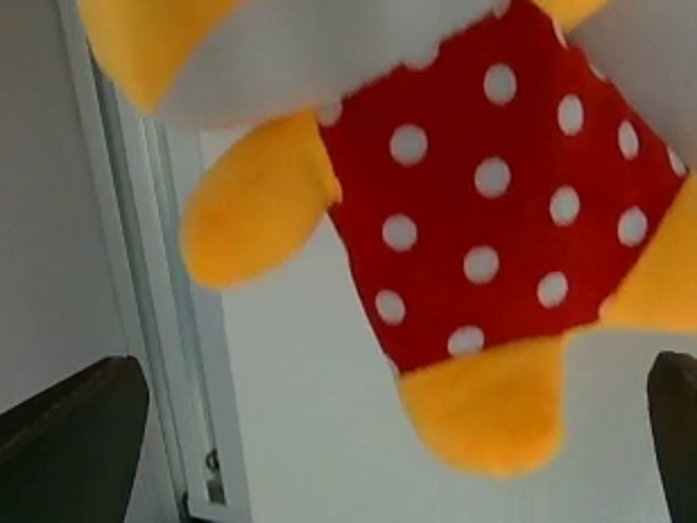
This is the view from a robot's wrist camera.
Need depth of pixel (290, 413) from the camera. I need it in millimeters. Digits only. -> 323
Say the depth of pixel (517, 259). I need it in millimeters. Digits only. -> 198
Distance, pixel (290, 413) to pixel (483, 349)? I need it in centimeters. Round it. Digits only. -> 14
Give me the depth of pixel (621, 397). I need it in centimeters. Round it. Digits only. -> 27
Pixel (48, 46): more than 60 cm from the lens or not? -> No
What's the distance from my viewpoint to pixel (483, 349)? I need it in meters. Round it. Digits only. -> 0.20
